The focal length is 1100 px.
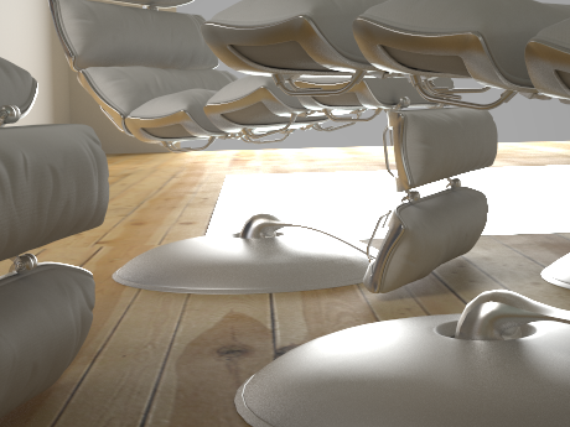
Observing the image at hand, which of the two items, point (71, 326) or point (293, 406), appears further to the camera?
point (71, 326)

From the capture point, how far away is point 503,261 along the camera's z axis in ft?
7.00

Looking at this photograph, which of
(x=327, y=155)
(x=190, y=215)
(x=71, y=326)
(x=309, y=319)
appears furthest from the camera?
(x=327, y=155)

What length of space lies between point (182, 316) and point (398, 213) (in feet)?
1.23

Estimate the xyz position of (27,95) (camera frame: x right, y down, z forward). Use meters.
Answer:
(-0.30, -0.14, 1.27)

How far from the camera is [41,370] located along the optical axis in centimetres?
111

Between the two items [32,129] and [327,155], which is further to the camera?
[327,155]

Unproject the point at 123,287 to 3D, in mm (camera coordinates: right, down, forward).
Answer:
(-285, 130, 1963)

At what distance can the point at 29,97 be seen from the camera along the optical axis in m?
1.27

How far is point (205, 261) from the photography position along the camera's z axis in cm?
195

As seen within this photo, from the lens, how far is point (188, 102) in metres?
1.87

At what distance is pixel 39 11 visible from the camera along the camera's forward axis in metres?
6.44

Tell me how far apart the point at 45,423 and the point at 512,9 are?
0.62 meters

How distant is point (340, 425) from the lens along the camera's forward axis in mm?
1032

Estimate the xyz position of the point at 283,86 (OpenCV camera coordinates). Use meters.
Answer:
(0.00, -0.13, 1.11)

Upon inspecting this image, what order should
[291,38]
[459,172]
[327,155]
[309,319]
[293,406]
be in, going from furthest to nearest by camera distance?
[327,155] → [459,172] → [309,319] → [293,406] → [291,38]

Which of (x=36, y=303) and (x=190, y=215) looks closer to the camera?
(x=36, y=303)

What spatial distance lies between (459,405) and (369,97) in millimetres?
813

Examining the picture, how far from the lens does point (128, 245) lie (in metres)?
2.55

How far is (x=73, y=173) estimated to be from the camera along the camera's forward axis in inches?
44.0

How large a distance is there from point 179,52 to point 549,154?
161 inches

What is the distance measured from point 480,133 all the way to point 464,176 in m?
2.48

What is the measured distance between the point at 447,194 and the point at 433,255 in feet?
0.89
